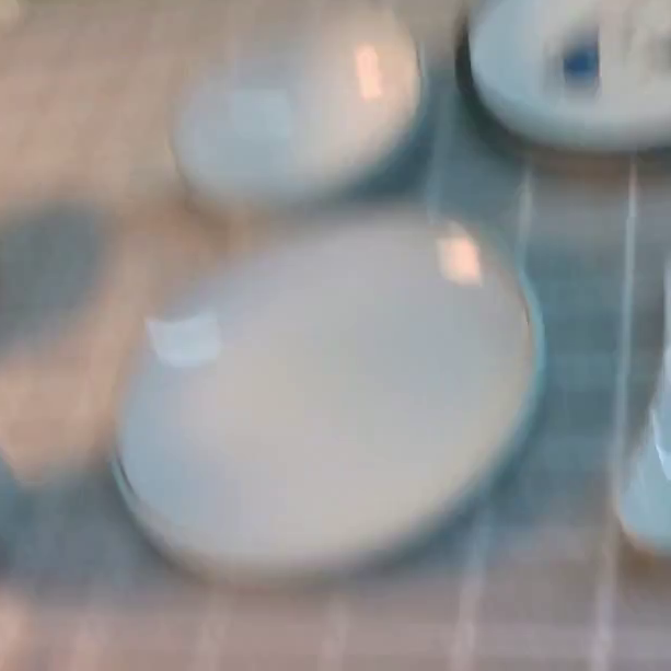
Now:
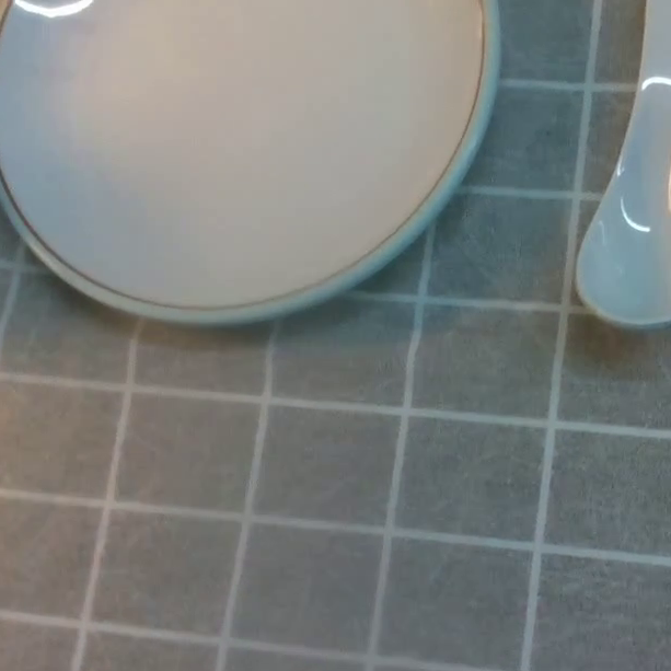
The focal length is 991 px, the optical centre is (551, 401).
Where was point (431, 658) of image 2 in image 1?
out of view
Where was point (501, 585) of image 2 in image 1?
out of view
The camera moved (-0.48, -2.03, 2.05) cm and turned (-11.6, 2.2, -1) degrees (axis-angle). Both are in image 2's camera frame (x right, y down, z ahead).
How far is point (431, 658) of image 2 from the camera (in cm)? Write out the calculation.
In image 1: out of view, so can't triangulate
Estimated depth ~ 30.7 cm
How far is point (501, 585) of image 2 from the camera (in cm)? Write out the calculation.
In image 1: out of view, so can't triangulate
Estimated depth ~ 30.9 cm
